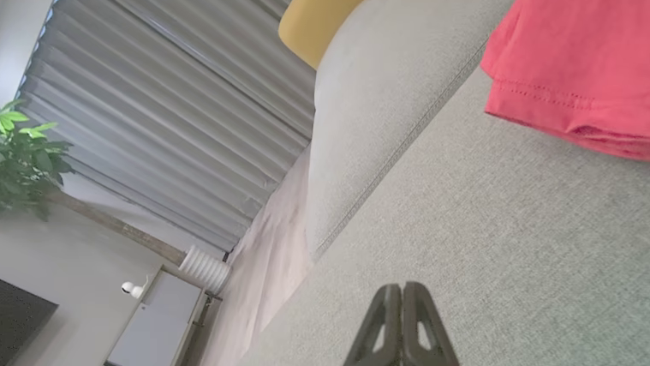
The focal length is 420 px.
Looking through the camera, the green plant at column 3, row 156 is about 10 feet away.
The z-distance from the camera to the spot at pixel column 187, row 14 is 12 feet.
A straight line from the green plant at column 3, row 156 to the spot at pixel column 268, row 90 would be 6 feet long.
